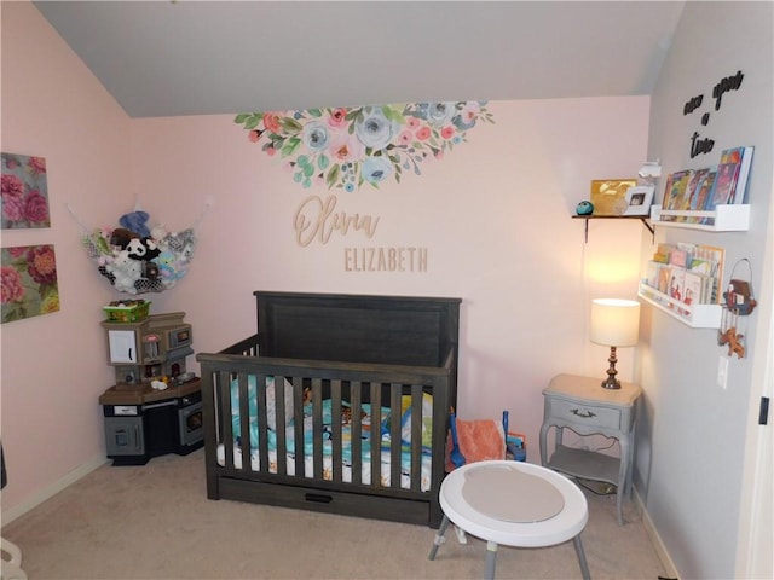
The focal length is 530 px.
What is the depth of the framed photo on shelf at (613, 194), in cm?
272.1
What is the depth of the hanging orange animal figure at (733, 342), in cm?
162.8
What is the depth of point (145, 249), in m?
3.074
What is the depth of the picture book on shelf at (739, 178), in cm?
160.7
